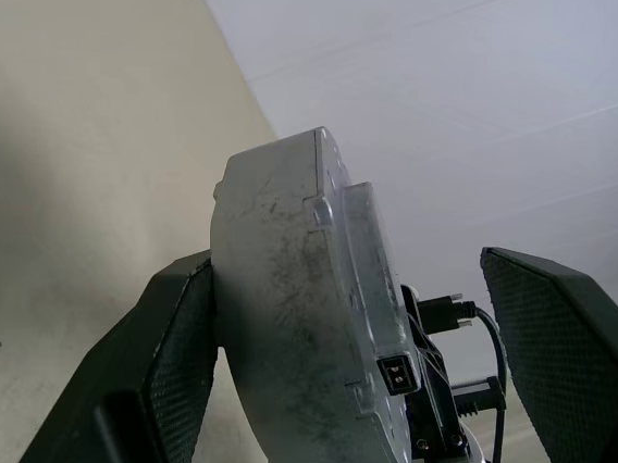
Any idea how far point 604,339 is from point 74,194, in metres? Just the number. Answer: 0.197
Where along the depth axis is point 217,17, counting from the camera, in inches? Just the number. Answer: 24.2
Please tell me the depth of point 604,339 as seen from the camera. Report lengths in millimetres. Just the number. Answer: 63
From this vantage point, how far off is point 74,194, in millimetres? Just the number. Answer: 189
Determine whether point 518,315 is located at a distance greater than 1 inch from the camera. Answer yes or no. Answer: yes
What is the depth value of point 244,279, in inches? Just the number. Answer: 3.3
